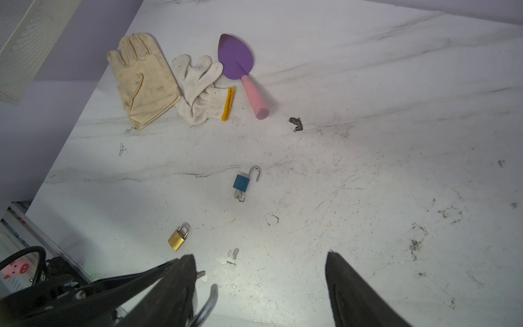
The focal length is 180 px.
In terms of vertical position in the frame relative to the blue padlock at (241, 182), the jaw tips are further down.
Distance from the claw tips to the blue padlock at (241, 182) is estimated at 0.24 m.
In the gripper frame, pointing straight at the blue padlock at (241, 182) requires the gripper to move down.
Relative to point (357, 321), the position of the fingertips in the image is higher.
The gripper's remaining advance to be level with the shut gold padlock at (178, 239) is 0.18 m.
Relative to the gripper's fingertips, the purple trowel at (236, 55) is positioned 0.04 m left, 0.09 m up and 0.38 m forward.
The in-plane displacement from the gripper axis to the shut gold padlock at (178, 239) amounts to 0.15 m left and 0.19 m down.
